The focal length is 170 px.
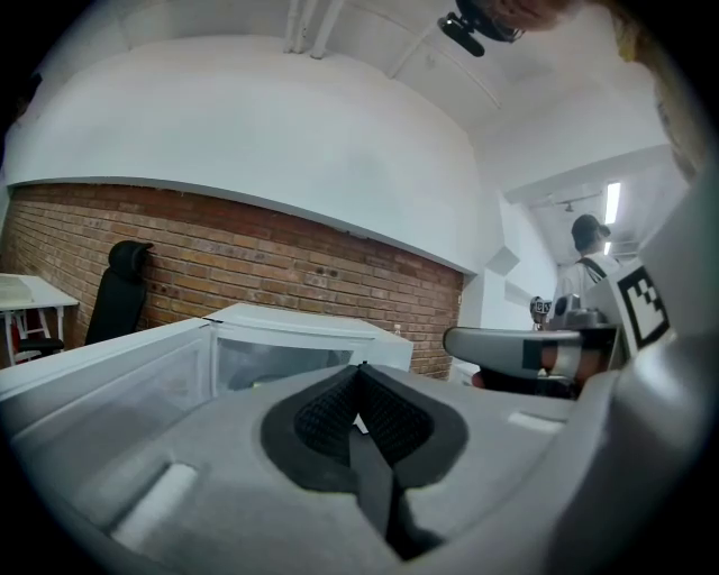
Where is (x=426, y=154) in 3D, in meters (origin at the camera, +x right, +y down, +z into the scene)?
(0.481, -0.946, 1.000)

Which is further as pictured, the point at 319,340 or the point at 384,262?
the point at 384,262

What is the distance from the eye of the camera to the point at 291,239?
76.8cm

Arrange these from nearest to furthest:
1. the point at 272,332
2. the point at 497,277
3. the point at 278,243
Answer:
the point at 272,332, the point at 278,243, the point at 497,277

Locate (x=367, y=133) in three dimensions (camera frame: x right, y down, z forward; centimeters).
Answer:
(4.8, -89.9, 80.2)

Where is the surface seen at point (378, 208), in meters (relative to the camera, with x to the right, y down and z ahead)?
(0.093, -0.391, 0.816)

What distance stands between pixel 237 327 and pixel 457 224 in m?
1.35

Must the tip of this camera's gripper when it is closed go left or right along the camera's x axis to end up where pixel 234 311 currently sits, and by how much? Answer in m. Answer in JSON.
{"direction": "left", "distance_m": 0.307}

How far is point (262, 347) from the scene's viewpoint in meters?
0.52

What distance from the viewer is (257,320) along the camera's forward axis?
1.034 feet

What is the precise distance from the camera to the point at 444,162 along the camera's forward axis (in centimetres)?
108.1

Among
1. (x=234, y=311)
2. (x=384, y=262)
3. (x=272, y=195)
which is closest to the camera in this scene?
(x=234, y=311)

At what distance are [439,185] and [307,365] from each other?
1.33 m

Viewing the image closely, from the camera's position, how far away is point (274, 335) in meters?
0.30

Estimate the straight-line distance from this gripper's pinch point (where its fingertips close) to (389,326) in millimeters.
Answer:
905

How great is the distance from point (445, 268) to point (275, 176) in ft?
4.00

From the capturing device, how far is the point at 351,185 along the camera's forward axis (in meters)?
0.76

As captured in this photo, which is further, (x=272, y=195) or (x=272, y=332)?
(x=272, y=195)

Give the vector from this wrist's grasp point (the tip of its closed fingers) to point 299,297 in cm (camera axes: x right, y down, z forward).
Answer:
(-29.6, 0.4, 67.1)

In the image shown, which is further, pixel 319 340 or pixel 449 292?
pixel 449 292

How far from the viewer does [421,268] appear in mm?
1098

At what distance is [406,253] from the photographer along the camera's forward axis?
3.429 feet

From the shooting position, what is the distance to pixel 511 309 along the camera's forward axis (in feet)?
5.38

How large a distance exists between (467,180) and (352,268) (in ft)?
4.40

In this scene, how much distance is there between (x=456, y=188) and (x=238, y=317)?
1.54 meters

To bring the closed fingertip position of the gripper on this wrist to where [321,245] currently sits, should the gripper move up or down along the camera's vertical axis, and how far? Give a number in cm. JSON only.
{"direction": "up", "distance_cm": 25.3}

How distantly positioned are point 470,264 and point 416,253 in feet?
1.66
